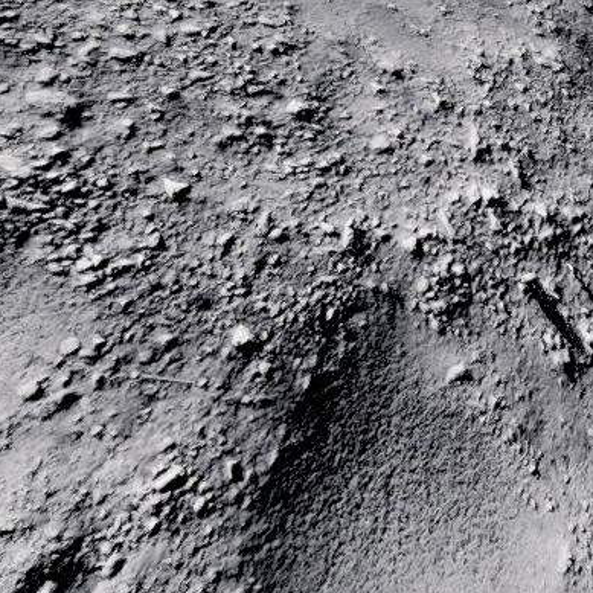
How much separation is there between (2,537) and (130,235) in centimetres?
74

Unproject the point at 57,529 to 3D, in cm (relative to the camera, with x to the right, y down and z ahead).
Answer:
(-48, 47, 110)

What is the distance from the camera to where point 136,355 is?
129 centimetres

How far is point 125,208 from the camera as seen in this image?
1454 millimetres

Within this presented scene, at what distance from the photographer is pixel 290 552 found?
1.21 metres

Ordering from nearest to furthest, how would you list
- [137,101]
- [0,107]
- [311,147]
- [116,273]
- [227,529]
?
[227,529]
[116,273]
[0,107]
[137,101]
[311,147]

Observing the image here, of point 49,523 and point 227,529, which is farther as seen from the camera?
point 227,529

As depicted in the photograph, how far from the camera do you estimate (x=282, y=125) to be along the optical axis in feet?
5.86

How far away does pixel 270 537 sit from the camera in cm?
121

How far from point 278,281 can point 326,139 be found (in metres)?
0.66

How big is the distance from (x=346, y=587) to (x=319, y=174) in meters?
1.26

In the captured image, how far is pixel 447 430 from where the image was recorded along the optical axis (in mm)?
1472

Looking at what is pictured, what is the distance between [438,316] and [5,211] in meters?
1.30

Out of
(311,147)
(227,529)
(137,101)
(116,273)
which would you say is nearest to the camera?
(227,529)

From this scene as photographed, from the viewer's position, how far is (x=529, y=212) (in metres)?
2.05

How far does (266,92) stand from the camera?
1831mm

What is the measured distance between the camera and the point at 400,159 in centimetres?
192

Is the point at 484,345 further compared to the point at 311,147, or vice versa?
the point at 311,147

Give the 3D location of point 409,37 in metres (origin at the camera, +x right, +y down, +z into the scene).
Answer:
(0.57, -1.31, 2.32)

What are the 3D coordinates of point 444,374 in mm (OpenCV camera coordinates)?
(487, 250, 1553)

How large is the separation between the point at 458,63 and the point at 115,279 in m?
2.03

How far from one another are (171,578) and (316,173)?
1261 mm

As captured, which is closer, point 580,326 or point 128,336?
point 128,336
